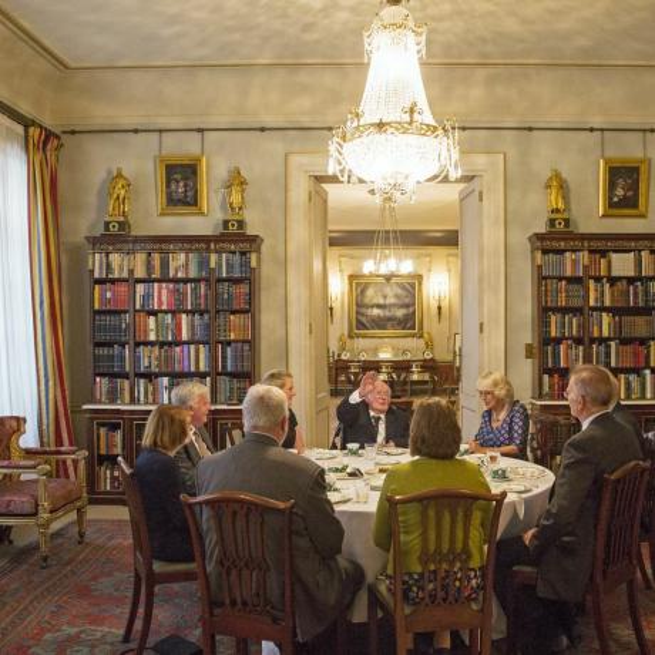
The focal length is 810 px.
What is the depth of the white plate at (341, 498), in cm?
370.8
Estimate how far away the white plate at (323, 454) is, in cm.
484.8
